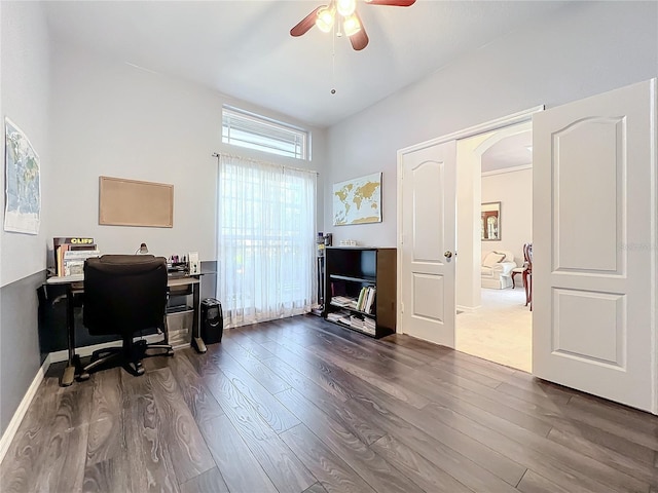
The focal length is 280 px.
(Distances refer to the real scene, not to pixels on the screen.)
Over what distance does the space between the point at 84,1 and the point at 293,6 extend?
5.23 ft

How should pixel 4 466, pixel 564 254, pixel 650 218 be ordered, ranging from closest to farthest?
1. pixel 4 466
2. pixel 650 218
3. pixel 564 254

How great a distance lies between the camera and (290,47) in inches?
105

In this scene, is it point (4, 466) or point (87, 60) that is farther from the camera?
point (87, 60)

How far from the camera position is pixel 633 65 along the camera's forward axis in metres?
1.90

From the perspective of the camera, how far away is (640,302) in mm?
1796

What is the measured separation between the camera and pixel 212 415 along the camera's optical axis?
1712 millimetres

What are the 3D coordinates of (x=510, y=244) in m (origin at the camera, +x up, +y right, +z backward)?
(0.04, 4.50, -7.02)

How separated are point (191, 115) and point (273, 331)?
106 inches

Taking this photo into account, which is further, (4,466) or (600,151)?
(600,151)

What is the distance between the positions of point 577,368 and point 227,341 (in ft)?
10.0

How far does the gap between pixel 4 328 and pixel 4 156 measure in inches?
35.4

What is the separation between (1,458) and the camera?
134cm

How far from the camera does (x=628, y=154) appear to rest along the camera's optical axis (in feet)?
6.00

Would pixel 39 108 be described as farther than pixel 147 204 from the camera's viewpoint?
No

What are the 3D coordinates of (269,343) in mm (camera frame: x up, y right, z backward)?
(-1019, -620, -2967)

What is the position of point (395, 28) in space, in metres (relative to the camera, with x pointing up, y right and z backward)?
(1.85, 0.56, -2.40)

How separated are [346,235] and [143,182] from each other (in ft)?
8.29

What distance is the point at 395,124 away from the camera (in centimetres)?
342

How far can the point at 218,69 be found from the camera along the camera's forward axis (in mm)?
2998

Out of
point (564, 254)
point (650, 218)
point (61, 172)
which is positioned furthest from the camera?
point (61, 172)

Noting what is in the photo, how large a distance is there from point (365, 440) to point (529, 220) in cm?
698

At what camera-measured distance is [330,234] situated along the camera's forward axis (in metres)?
4.30
